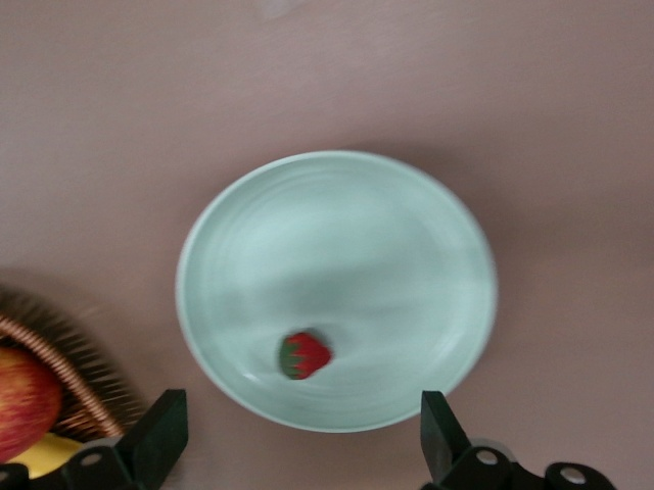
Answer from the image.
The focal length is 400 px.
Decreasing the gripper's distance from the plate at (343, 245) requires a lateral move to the right.
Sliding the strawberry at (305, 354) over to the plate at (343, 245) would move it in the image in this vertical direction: up.
